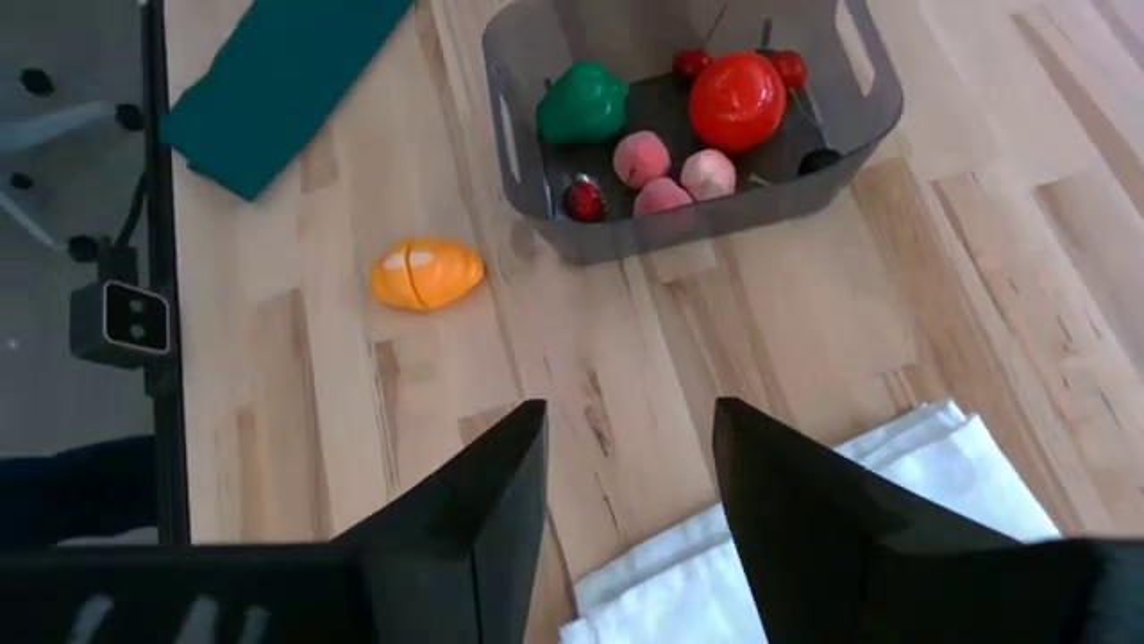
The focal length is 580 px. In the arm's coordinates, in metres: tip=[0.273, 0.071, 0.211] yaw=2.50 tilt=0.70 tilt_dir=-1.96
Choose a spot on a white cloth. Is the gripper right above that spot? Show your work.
White cloth: pixel (665, 596)
Where the gripper would land: (687, 482)
Offset right in the picture ≈ -0.013 m
Offset up in the picture ≈ -0.056 m
Picture right, in the arm's axes = (cos(yaw), sin(yaw)) = (cos(2.50), sin(2.50)) = (-0.801, 0.598)
Picture up, in the arm's axes = (-sin(yaw), cos(yaw)) = (-0.598, -0.801)
Move = offset right · picture right + offset up · picture up = -0.013 · (-0.801, 0.598) + (-0.056) · (-0.598, -0.801) = (0.044, 0.037) m
Goal = tip + move = (0.273, 0.071) + (0.044, 0.037) = (0.317, 0.108) m
Length of the move = √(0.044² + 0.037²) = 0.057 m
Lined up (within 0.02 m)? 0.057 ≥ 0.02, so no
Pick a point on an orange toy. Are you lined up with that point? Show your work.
Orange toy: pixel (431, 269)
Where the gripper would land: (687, 482)
Offset right in the picture ≈ -0.142 m
Offset up in the picture ≈ 0.121 m
Picture right, in the arm's axes = (cos(yaw), sin(yaw)) = (cos(2.50), sin(2.50)) = (-0.801, 0.598)
Picture up, in the arm's axes = (-sin(yaw), cos(yaw)) = (-0.598, -0.801)
Move = offset right · picture right + offset up · picture up = -0.142 · (-0.801, 0.598) + 0.121 · (-0.598, -0.801) = (0.041, -0.182) m
Goal = tip + move = (0.273, 0.071) + (0.041, -0.182) = (0.314, -0.111) m
Length of the move = √(0.041² + (-0.182)²) = 0.187 m
Lined up (within 0.02 m)? 0.187 ≥ 0.02, so no
